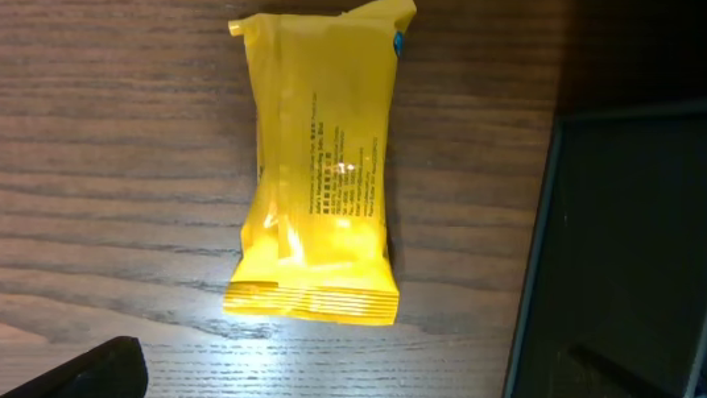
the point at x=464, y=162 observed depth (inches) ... 6.7
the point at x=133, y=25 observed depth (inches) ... 6.2
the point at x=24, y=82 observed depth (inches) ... 6.3
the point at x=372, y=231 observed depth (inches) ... 5.7
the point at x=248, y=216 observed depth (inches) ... 5.9
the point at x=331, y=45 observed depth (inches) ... 5.4
